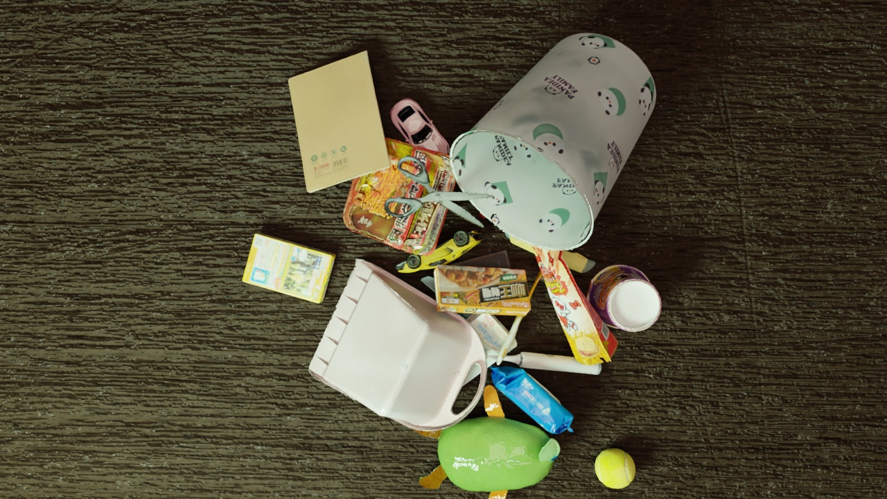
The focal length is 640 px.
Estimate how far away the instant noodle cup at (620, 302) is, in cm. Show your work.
Edges: (588, 298), (661, 298)
True span across the line of sight ≈ 11.9 cm
Apparent span = 661 − 588 = 73 px
Distance from the camera = focal length × true span ÷ apparent span = 640 × 11.9 ÷ 73 = 104.3 cm
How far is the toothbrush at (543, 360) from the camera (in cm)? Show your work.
Edges: (486, 356), (602, 367)
True span across the line of sight ≈ 19.3 cm
Apparent span = √((602 − 486)² + (367 − 356)²) = 117 px
Distance from the camera = focal length × true span ÷ apparent span = 640 × 19.3 ÷ 117 = 105.6 cm
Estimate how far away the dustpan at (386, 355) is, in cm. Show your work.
Edges: (333, 312), (481, 397)
True span across the line of sight ≈ 28.5 cm
Apparent span = √((481 − 333)² + (397 − 312)²) = 171 px
Distance from the camera = focal length × true span ÷ apparent span = 640 × 28.5 ÷ 171 = 106.7 cm
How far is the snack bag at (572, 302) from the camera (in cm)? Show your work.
Edges: (534, 247), (606, 362)
True span across the line of sight ≈ 21.8 cm
Apparent span = √((606 − 534)² + (362 − 247)²) = 136 px
Distance from the camera = focal length × true span ÷ apparent span = 640 × 21.8 ÷ 136 = 102.6 cm
